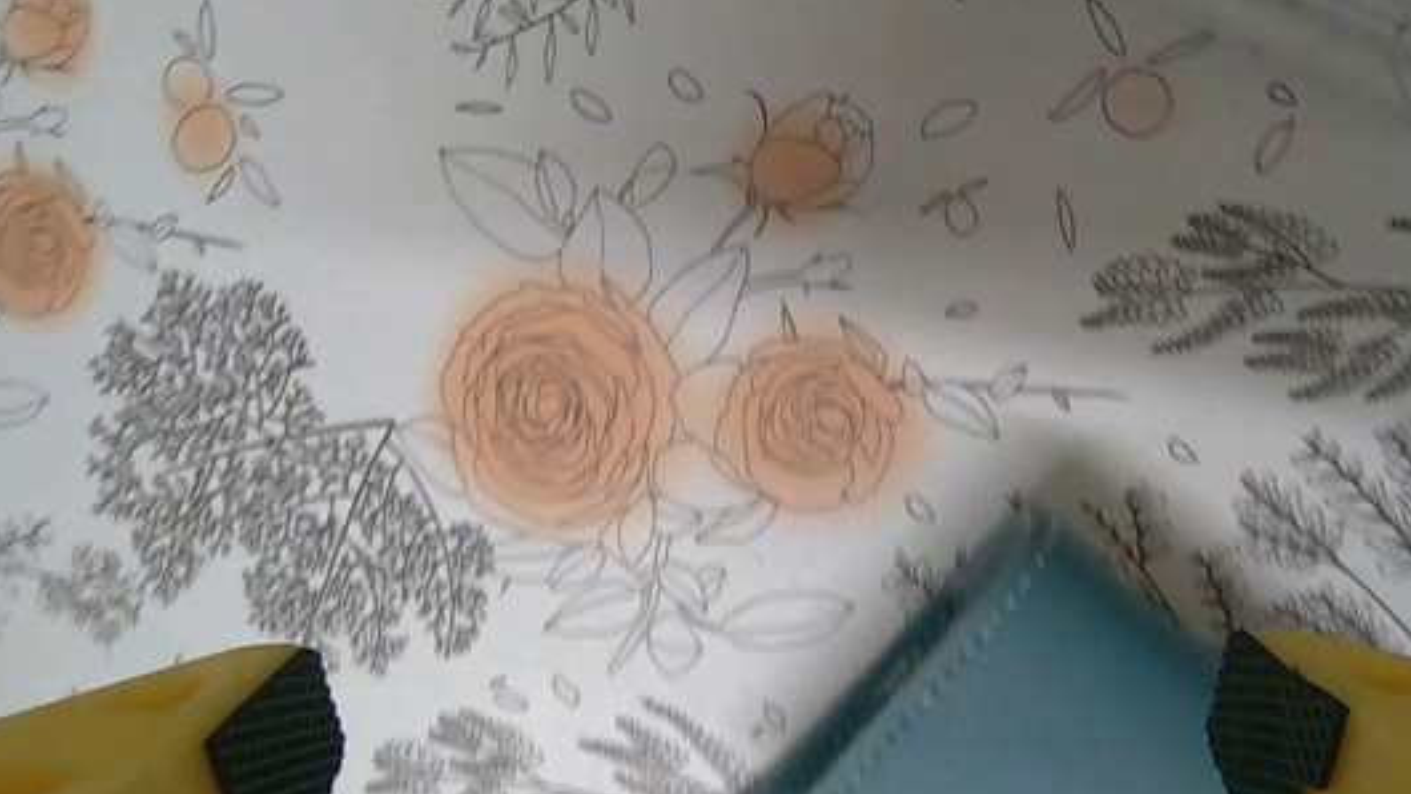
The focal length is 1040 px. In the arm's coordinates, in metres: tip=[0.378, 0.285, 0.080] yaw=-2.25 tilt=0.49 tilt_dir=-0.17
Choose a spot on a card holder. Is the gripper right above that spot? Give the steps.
Card holder: pixel (1034, 771)
Going straight down, the gripper lands at: (874, 521)
Error right in the picture ≈ 0.023 m
Error up in the picture ≈ -0.030 m
Picture right, in the arm's axes = (cos(yaw), sin(yaw)) = (cos(-2.25), sin(-2.25)) = (-0.628, -0.778)
Picture up, in the arm's axes = (-sin(yaw), cos(yaw)) = (0.778, -0.628)
Move = error right × picture right + error up × picture up = 0.023 × (-0.628, -0.778) + (-0.030) × (0.778, -0.628) = (-0.038, 0.001) m
Target = tip + move = (0.378, 0.285) + (-0.038, 0.001) = (0.340, 0.286) m
Length of the move = √((-0.038)² + 0.001²) = 0.038 m
Lined up (within 0.02 m)? 0.038 ≥ 0.02, so no
